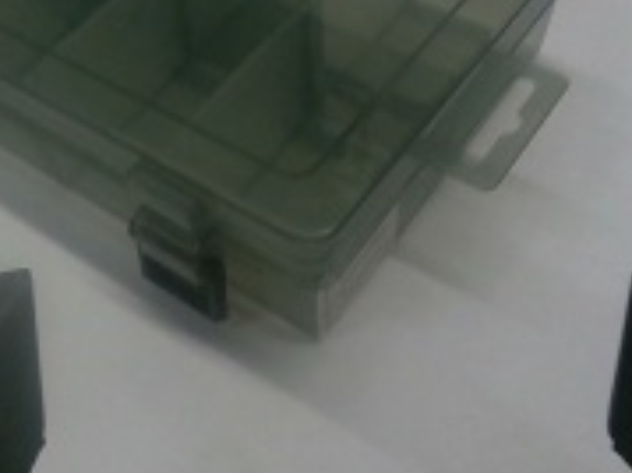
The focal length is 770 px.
<question>The box near (213, 54) vs the point at (330, 270): is the first one farther from the camera?</question>
<answer>Yes</answer>
<question>How far off is the box near (213, 54) from the point at (421, 132) (inches)?</question>
<answer>3.9 inches</answer>
<question>Judging from the image, how far is the point at (90, 418) from the point at (605, 238) (inches)?</question>
<answer>5.7 inches</answer>
